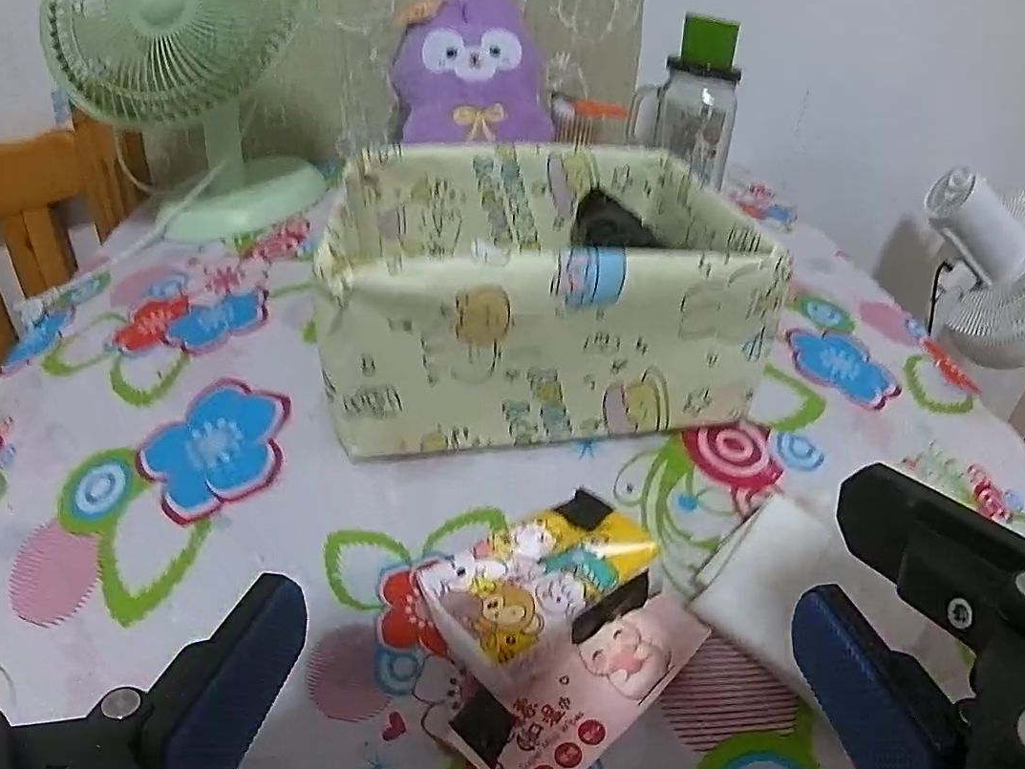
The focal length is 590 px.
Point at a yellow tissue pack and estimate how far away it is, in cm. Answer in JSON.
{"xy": [539, 584], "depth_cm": 18.4}
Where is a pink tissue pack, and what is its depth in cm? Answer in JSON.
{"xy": [588, 700], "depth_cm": 17.6}
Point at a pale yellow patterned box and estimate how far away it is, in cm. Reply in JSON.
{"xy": [539, 326], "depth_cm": 22.0}
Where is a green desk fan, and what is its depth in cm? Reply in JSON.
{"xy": [184, 31], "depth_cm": 28.5}
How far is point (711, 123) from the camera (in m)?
0.49
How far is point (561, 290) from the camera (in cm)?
21.1
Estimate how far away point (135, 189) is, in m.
0.51
